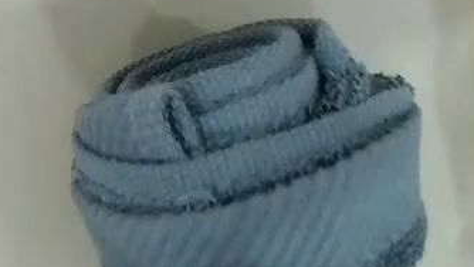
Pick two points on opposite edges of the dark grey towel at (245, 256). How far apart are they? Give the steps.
Real span ≈ 6.8 cm
Endpoints: (100, 257), (421, 255)
Span in pixels = √((421 - 100)² + (257 - 255)²) = 321 px
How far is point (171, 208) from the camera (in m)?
0.09
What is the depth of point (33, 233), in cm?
14.1
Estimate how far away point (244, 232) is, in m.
0.09
